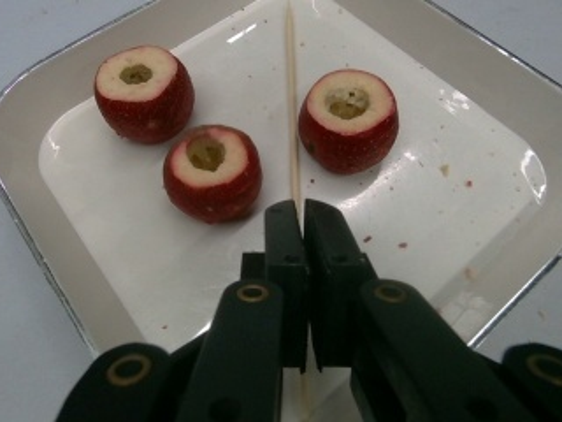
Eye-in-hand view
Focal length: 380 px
depth to the white tray at (20,203):
11 centimeters
sensor-to-point (139,159) distance:
13 centimeters
point (552,101) ↔ the white tray at (20,203) distance:
16 centimeters
point (146,291) observed depth:
11 centimeters
straight-line distance point (548,102) to point (44,334):
17 centimeters
sensor-to-point (438,101) distance:
14 centimeters
point (552,101) camera distance:
12 centimeters
